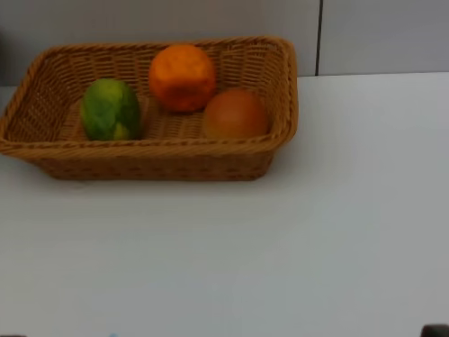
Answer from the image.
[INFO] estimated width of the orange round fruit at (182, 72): 7.0 cm
